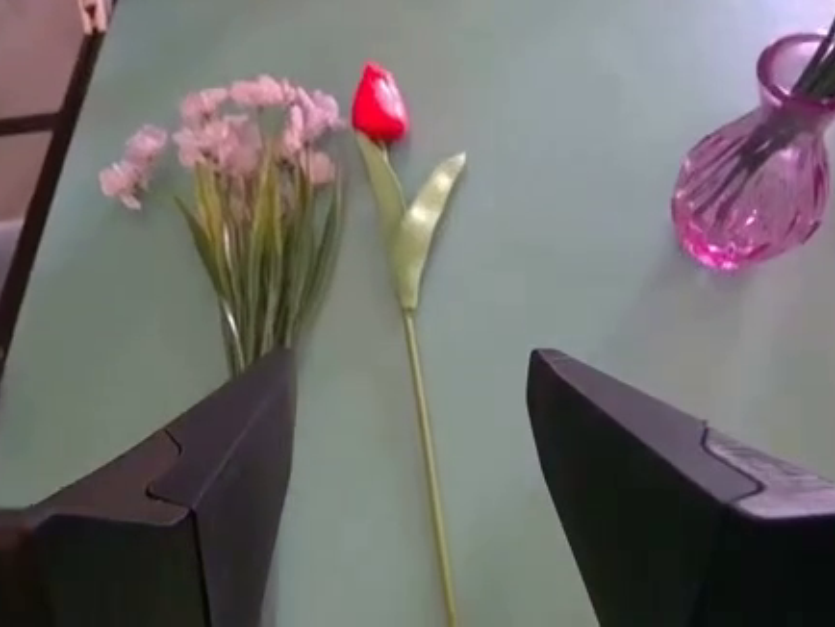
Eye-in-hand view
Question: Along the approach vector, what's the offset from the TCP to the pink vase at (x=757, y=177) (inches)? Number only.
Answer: 6.4

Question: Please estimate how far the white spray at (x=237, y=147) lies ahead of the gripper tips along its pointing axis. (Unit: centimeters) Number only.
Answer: 26.0

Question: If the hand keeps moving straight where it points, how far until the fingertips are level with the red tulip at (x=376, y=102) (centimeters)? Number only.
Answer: 28.2

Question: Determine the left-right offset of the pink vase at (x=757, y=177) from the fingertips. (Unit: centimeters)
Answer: 15.3 right

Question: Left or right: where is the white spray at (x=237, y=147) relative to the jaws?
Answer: left

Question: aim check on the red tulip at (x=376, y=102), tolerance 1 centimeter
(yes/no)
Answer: No.

